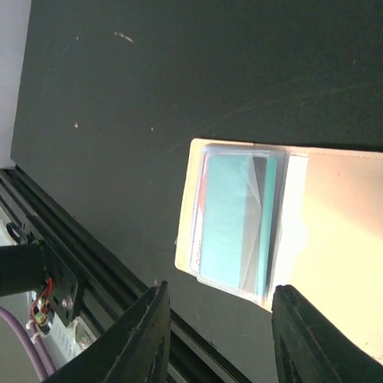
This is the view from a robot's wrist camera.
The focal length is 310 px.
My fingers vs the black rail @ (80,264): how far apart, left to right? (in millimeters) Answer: left by 163 millimeters
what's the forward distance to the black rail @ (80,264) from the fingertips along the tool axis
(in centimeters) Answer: ~21.9 centimeters
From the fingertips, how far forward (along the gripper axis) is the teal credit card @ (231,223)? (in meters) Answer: ~0.109 meters
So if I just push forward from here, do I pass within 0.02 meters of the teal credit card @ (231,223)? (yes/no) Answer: no
